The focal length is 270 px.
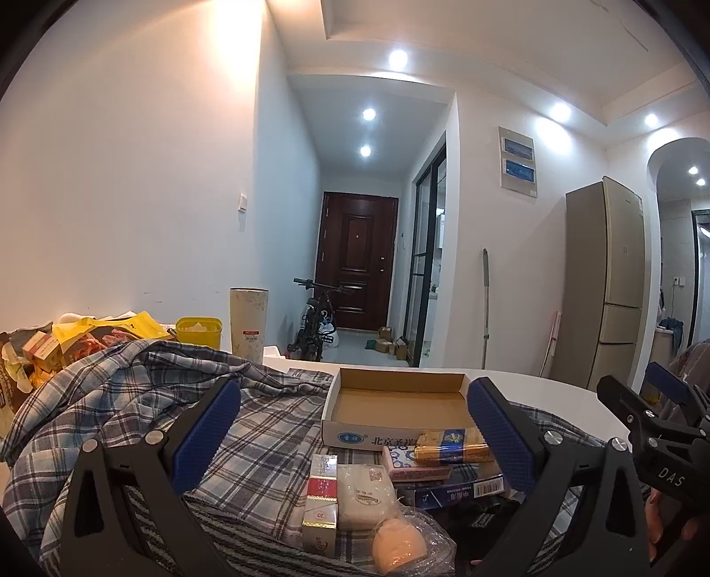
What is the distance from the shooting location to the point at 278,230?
2.084 meters

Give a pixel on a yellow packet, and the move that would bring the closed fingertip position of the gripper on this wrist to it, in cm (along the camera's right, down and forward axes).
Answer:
[451, 440], offset (10.2, 11.5, 11.7)

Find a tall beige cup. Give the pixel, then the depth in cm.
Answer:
[249, 324], 51.0 cm

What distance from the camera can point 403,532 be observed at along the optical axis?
5.57 inches

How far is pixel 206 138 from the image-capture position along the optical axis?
84.3 cm

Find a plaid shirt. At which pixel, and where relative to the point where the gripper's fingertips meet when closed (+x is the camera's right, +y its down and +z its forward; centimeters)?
[147, 400], offset (-27.4, 9.8, 13.5)

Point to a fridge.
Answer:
(617,284)

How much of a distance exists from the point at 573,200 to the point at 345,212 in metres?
3.381

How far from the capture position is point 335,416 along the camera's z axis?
0.378 metres

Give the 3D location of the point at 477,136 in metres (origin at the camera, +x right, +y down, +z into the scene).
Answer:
(0.858, -1.144, 1.520)

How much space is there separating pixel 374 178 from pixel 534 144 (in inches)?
115.44

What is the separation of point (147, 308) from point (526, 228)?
2.122 meters

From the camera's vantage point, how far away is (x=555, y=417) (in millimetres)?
312

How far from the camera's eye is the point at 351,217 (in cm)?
424.5

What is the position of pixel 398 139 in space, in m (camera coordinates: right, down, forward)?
(0.479, -1.759, 2.608)

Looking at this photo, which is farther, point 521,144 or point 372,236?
point 372,236

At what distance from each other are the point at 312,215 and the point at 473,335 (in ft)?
8.840

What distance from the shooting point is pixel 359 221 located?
425.3 cm

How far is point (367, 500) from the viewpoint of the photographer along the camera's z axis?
194 mm

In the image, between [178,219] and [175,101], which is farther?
[178,219]

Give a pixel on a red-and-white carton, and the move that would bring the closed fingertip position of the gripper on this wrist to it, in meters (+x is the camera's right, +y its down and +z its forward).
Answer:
(322, 504), offset (-0.023, 0.113, 0.025)

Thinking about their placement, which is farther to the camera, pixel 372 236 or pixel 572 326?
pixel 372 236

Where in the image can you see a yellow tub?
(199,331)
